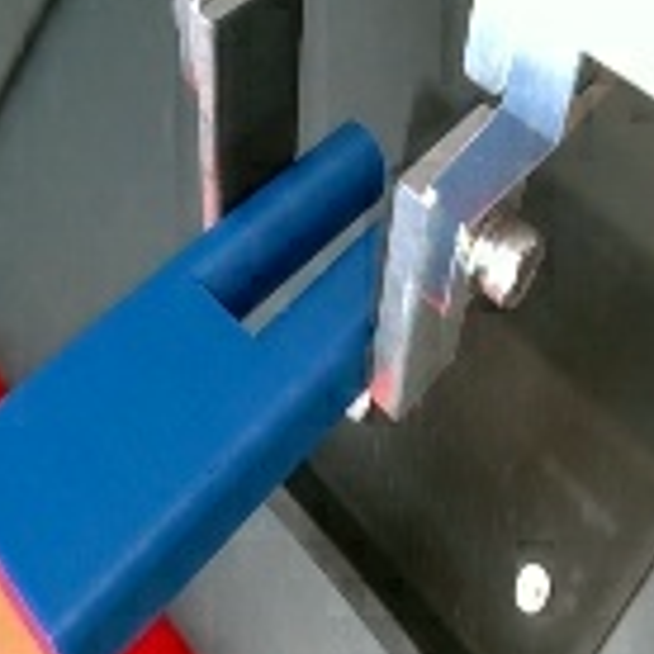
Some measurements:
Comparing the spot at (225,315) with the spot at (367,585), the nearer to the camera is the spot at (225,315).
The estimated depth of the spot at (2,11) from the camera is 360 mm.
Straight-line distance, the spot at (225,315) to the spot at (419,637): 103 mm.
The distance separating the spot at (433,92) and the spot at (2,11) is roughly 230 mm.
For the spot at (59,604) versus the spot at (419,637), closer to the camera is the spot at (59,604).
